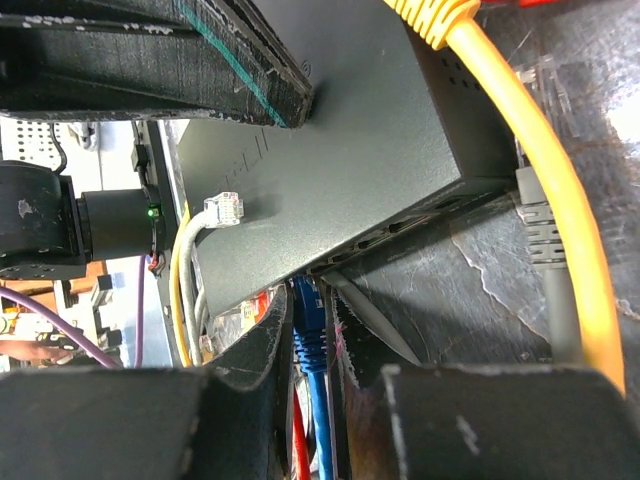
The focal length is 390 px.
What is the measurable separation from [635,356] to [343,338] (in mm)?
62

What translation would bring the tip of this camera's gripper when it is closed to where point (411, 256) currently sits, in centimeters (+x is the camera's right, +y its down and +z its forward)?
(3.3, -1.6, -2.0)

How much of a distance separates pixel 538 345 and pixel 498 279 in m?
0.019

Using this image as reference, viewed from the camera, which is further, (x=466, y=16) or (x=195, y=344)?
(x=195, y=344)

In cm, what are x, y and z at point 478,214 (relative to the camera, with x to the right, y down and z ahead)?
(4.4, -0.7, 10.7)

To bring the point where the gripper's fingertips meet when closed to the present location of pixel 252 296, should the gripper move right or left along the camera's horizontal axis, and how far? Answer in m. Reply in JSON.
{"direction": "left", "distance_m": 0.025}

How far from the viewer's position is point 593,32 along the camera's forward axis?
80 millimetres

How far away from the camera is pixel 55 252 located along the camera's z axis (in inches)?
11.57

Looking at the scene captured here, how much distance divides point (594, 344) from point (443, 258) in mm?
51

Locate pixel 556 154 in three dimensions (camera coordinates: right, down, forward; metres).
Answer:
(0.043, -0.016, 0.070)

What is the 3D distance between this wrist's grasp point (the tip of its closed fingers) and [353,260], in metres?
0.021

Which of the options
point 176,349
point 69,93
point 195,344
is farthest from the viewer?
point 176,349

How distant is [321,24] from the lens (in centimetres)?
10.9

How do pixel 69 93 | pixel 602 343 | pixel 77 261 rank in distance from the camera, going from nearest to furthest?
1. pixel 602 343
2. pixel 69 93
3. pixel 77 261

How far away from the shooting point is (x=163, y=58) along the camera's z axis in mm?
97

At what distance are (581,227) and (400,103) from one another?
4.5cm

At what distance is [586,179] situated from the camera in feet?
0.277

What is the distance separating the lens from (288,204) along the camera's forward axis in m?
0.130

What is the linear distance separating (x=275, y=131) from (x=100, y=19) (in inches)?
2.31

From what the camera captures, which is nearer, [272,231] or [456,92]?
[456,92]

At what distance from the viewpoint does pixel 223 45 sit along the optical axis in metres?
0.094

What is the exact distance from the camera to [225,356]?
82 mm

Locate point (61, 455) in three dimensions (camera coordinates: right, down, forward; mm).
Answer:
(-20, 16, 30)

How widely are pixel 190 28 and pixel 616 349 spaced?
111 millimetres

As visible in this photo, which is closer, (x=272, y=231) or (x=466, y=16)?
(x=466, y=16)

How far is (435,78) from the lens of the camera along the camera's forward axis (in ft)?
0.278

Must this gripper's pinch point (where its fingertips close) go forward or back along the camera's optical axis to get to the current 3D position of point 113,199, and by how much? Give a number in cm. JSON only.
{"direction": "forward", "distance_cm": 18.4}
